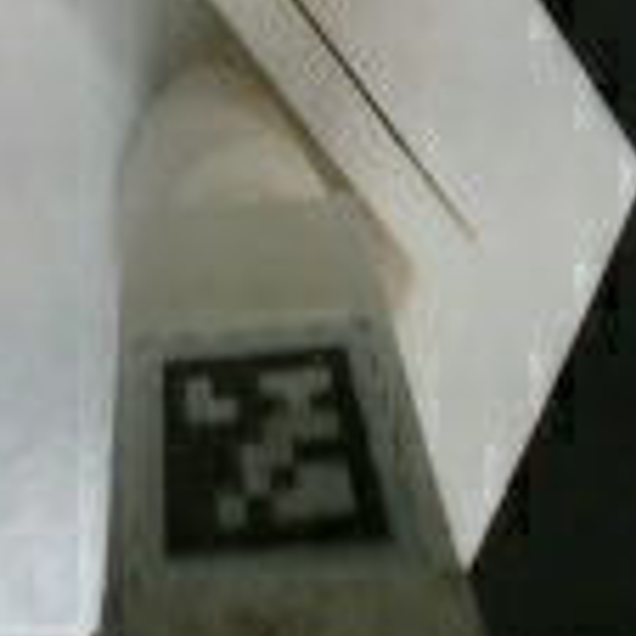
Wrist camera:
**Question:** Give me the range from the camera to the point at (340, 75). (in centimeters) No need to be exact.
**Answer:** Approximately 13 centimeters.

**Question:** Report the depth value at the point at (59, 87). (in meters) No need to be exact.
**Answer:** Depth: 0.14 meters.

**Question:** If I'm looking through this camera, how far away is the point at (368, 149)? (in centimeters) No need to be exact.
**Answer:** Close to 13 centimeters.

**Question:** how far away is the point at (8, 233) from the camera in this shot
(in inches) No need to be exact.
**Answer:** Somewhere near 6 inches.

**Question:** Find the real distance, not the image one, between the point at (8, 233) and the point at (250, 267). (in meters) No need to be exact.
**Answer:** I get 0.07 meters.

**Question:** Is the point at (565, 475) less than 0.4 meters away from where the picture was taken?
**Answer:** yes

